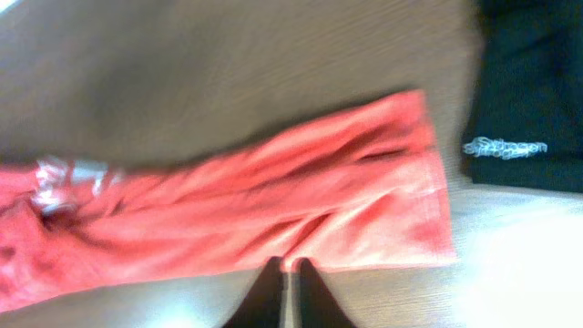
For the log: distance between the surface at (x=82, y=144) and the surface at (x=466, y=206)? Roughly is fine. ~46 centimetres.
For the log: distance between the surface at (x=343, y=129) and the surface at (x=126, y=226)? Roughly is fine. ~28 centimetres.
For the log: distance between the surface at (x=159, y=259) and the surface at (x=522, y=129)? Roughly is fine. ~39 centimetres.
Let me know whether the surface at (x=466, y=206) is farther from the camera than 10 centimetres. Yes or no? Yes.
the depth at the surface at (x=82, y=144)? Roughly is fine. ~39 centimetres.
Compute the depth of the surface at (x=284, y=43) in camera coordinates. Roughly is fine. ~30 centimetres.
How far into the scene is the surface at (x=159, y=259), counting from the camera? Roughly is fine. ~35 centimetres.
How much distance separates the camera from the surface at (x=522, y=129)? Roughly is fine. ~25 centimetres.
